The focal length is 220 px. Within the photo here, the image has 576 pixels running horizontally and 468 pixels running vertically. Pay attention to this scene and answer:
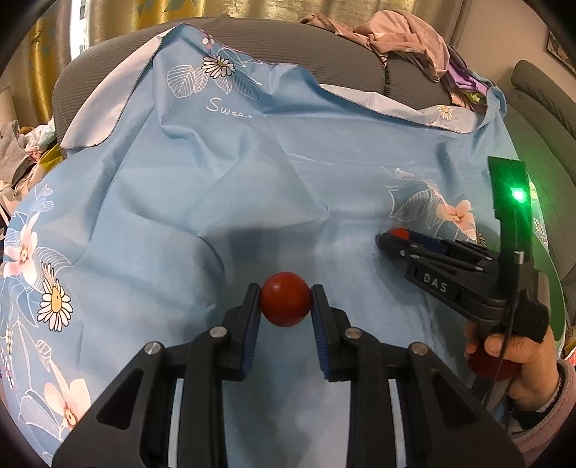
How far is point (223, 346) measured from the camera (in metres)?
0.072

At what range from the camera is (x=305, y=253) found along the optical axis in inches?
7.48

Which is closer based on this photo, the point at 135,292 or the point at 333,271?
the point at 135,292

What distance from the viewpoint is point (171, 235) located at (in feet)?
0.481

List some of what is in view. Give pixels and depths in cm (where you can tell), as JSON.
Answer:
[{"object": "small red tomato", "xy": [284, 304], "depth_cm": 11.0}, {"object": "blue flowered cloth", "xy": [252, 179], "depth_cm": 18.8}, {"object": "grey sofa", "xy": [324, 43]}]

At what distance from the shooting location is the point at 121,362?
103 millimetres

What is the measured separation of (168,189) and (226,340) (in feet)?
0.626

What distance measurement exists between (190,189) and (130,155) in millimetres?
124

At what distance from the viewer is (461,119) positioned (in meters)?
0.409

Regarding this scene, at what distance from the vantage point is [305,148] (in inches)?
10.72

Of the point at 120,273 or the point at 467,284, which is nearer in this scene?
the point at 467,284

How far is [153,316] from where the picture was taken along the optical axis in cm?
11.8

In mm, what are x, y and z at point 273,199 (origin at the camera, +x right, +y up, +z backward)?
(-12, 30, -179)

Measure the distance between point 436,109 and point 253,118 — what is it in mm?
452

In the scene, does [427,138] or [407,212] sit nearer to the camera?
[407,212]

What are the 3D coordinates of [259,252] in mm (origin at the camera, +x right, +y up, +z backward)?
(-23, -13, -177)

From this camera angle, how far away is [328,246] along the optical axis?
198mm

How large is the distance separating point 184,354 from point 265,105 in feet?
1.281
